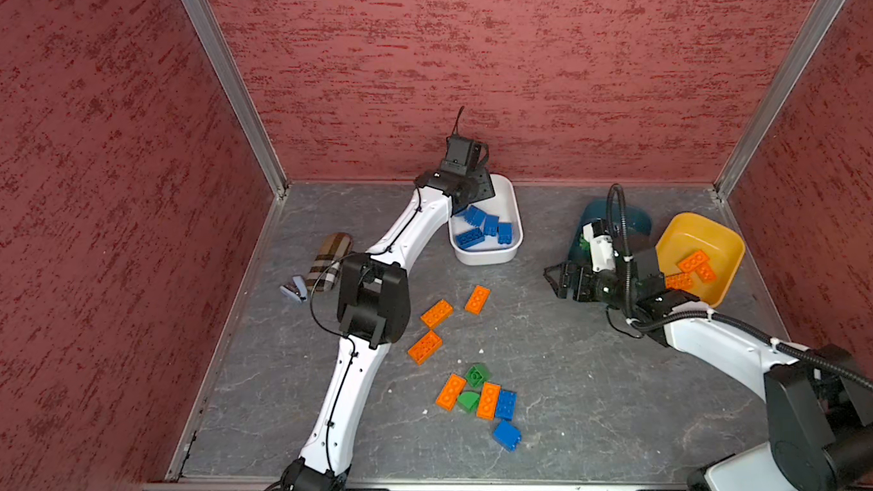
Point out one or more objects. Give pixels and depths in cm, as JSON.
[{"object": "plaid brown cylinder", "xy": [339, 246], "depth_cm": 106.9}, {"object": "green lego", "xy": [477, 374], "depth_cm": 88.7}, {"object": "green lego", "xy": [468, 400], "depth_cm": 85.5}]
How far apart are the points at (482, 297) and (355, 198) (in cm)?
45.0
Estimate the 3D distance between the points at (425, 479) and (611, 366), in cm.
40.8
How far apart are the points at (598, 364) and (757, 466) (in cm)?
38.6
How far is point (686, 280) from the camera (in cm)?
102.2
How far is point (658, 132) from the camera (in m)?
1.14
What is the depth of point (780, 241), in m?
1.04
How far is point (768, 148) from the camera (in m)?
1.09
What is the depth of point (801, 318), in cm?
97.5
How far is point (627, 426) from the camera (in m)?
0.85
